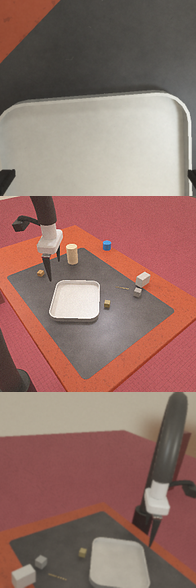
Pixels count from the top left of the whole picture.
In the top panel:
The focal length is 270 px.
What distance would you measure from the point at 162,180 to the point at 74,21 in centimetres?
20.5

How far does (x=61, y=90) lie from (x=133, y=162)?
11.6 centimetres

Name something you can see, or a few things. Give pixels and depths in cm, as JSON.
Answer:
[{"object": "tray", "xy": [97, 157], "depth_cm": 30.6}]

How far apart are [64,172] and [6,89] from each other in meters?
0.114

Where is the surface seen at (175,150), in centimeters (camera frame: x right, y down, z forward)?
(8.9, 6.0, 30.6)

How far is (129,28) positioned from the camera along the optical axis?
0.284 m

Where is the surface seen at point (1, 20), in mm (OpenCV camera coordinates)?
(-100, -81, 281)

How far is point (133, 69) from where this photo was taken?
0.292 m

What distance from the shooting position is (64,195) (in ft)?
1.027

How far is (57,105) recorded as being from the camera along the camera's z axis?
0.965 feet

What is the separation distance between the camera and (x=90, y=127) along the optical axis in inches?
11.78

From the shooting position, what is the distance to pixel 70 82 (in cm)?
29.3

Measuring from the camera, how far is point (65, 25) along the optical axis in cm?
28.2

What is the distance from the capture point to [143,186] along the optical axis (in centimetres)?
31.3
